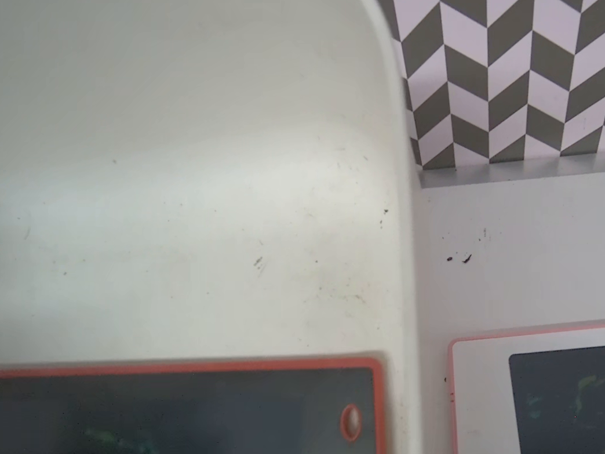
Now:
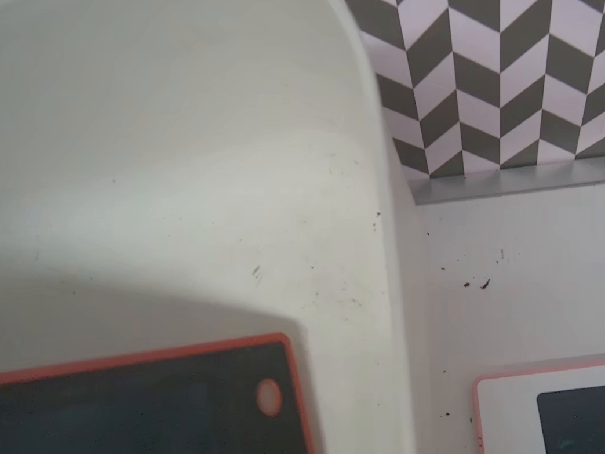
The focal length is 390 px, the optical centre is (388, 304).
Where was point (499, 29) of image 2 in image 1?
[486, 24]
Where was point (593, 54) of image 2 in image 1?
[573, 51]
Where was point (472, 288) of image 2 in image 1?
[454, 262]
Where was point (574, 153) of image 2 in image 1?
[559, 150]
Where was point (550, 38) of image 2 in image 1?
[533, 35]
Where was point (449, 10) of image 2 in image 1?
[440, 4]
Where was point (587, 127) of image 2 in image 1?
[571, 124]
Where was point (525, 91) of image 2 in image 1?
[511, 86]
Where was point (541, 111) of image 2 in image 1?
[527, 106]
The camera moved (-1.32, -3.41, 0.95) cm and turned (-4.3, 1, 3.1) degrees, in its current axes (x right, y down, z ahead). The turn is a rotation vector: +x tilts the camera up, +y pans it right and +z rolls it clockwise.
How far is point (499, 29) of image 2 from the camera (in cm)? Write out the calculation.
Match in image 1: (486, 24)
Lens distortion: small, but non-square pixels can throw off triangulation
Depth by eye ≈ 19.1 cm
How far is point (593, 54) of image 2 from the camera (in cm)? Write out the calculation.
Match in image 1: (573, 51)
Lens distortion: small, but non-square pixels can throw off triangulation
Depth by eye ≈ 19.8 cm
